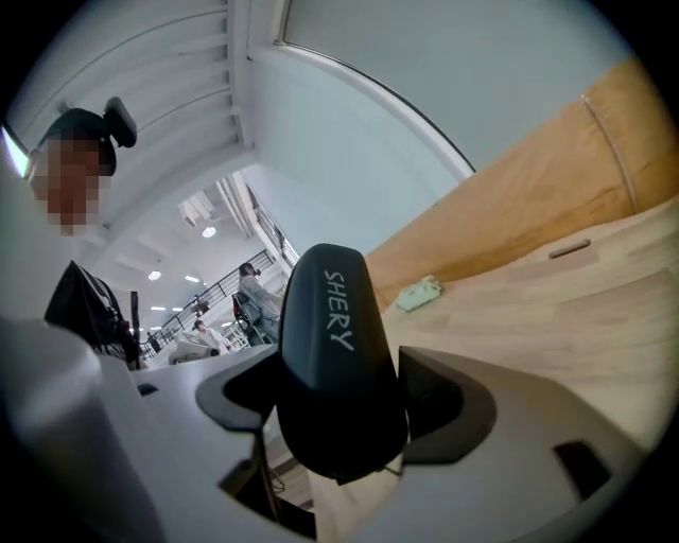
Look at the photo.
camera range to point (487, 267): 415 mm
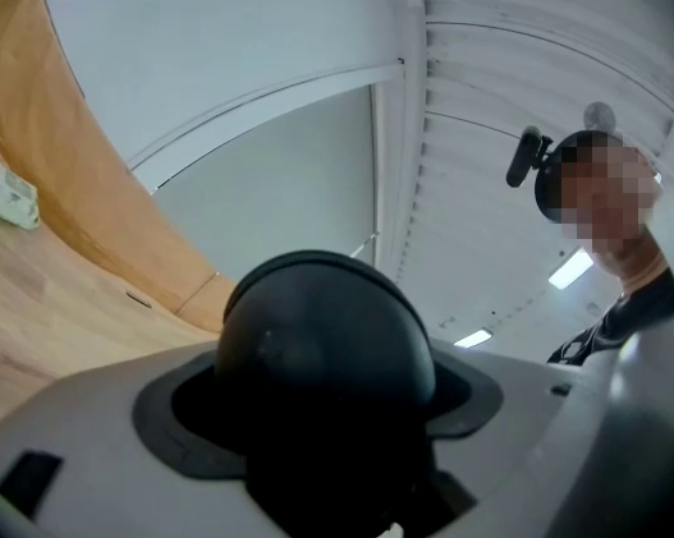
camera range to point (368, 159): 1542 mm
